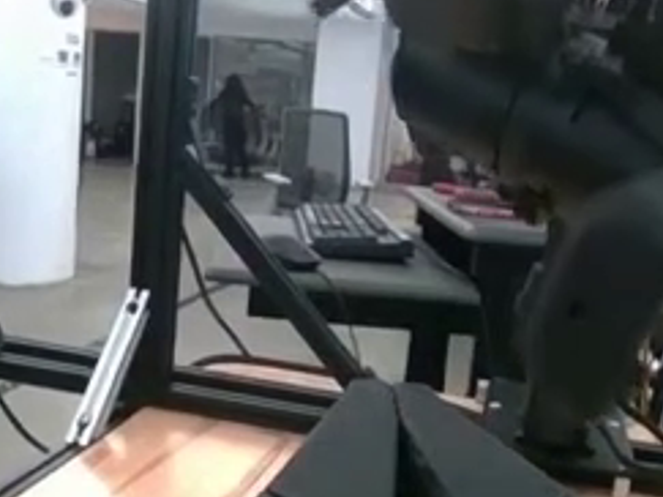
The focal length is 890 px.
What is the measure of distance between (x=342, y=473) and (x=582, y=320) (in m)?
0.158

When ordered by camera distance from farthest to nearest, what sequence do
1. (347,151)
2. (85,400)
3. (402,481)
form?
(347,151)
(85,400)
(402,481)

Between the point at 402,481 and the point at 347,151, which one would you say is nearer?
the point at 402,481

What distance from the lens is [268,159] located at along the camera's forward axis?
181.34 inches

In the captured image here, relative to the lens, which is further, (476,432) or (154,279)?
(154,279)

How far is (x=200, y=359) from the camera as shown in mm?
899

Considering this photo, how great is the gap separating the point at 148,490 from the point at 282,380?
248 mm

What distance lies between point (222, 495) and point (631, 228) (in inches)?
18.75

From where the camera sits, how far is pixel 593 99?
0.867ft

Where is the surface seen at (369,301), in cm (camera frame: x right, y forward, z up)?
(4.6, 109.3, -6.7)

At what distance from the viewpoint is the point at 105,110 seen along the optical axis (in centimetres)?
466.0

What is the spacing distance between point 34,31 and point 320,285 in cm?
290.6

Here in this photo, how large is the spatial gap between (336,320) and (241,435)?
0.360m

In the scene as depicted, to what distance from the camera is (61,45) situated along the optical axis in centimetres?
361.4

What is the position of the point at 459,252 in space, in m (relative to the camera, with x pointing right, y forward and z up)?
(0.169, 1.181, -0.006)

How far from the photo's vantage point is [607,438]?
74.4 centimetres

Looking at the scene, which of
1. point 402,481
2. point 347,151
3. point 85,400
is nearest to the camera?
point 402,481

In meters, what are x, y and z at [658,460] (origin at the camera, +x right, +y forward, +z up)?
(0.271, 0.733, -0.176)

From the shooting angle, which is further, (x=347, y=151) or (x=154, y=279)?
(x=347, y=151)

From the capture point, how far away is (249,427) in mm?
766

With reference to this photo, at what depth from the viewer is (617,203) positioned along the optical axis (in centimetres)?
21.9

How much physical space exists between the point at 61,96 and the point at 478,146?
11.871ft

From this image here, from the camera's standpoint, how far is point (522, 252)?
1.079 metres
